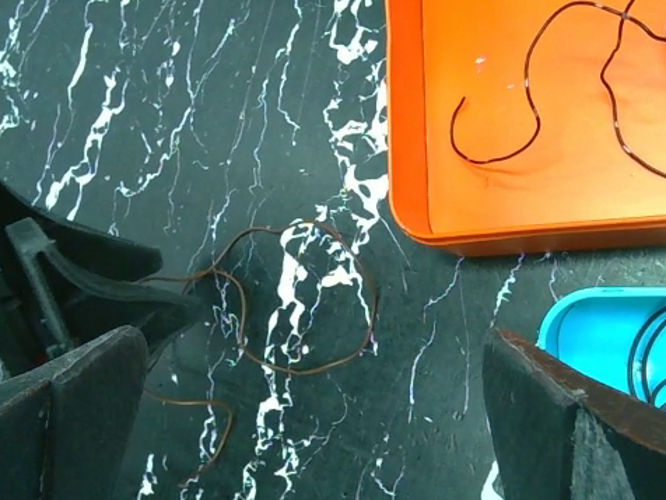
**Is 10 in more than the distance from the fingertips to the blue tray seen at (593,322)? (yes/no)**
Yes

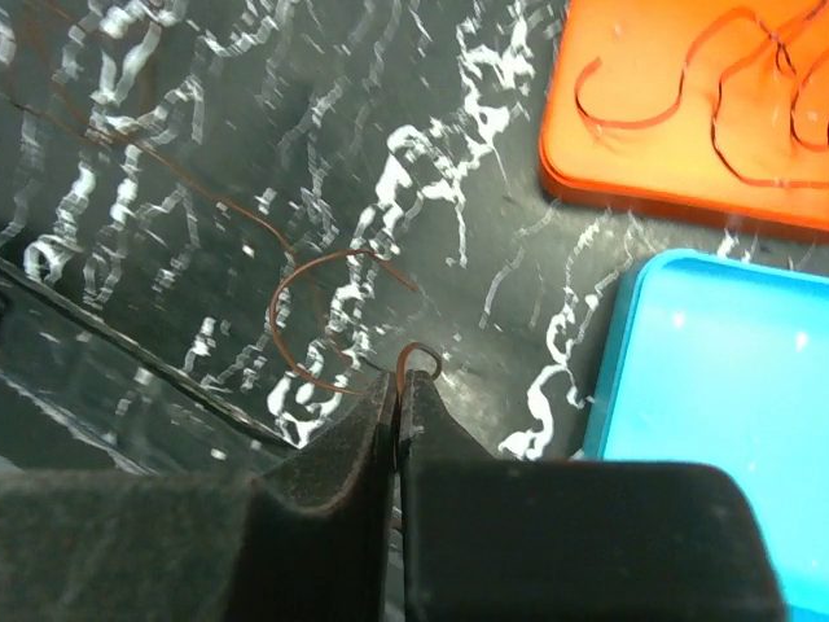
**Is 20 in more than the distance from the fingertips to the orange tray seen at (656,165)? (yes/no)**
Yes

